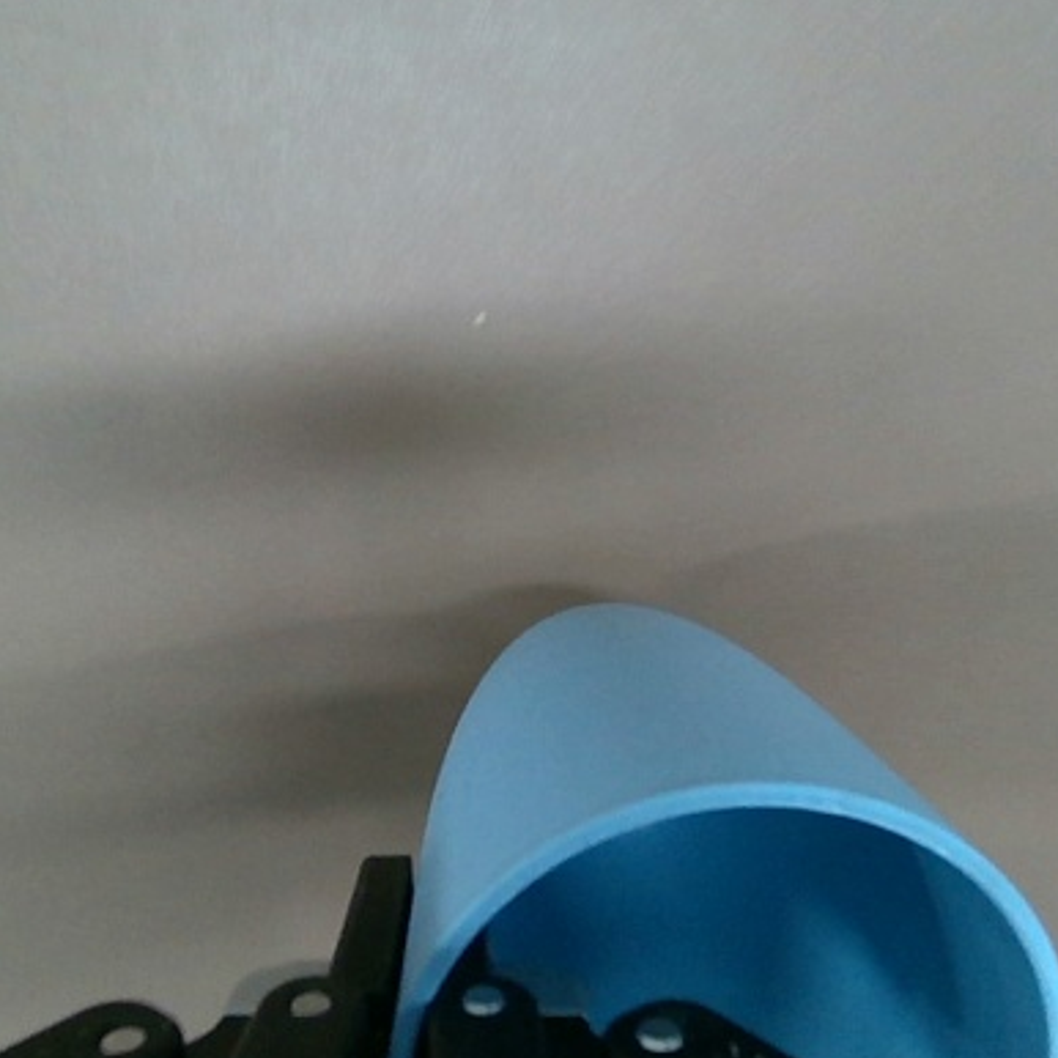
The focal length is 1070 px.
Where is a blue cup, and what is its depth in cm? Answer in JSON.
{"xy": [793, 903], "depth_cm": 17.7}
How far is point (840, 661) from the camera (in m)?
0.252
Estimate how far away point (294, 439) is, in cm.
22.8
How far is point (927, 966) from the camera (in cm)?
14.5
